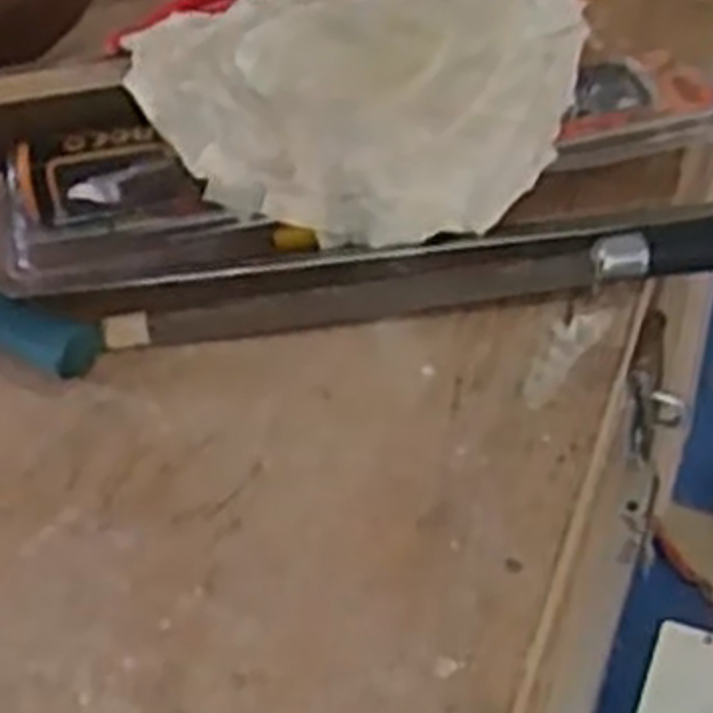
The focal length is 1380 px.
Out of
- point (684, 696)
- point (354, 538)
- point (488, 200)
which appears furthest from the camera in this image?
point (684, 696)

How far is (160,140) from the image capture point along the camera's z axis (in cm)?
56.8

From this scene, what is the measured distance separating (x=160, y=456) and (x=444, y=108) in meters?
0.185

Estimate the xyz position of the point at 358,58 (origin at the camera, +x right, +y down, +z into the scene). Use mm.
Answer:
(1, -120, 560)

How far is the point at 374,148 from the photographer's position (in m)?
0.575

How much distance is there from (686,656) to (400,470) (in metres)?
0.650

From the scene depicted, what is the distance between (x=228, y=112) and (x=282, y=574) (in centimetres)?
19.5

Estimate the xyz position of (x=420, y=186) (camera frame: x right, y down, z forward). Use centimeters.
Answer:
(2.7, -7.0, 57.5)

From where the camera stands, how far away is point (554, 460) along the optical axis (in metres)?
0.504

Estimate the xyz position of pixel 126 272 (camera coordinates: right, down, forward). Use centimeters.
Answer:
(-9.4, -3.4, 56.7)

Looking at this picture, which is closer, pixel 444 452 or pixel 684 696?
pixel 444 452

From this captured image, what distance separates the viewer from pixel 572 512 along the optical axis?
49.4cm

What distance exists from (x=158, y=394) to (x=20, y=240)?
0.338 feet

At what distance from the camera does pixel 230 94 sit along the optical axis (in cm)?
56.3

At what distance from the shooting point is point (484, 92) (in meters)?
0.573

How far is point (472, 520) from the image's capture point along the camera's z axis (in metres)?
0.493

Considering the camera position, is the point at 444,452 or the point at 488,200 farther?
the point at 488,200

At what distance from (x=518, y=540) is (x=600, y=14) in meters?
0.311

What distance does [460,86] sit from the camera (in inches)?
22.42

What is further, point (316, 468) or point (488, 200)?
point (488, 200)

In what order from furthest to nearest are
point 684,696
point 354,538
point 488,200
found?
point 684,696 → point 488,200 → point 354,538

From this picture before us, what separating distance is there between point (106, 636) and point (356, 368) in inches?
5.59

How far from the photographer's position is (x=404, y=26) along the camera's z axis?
57.7cm
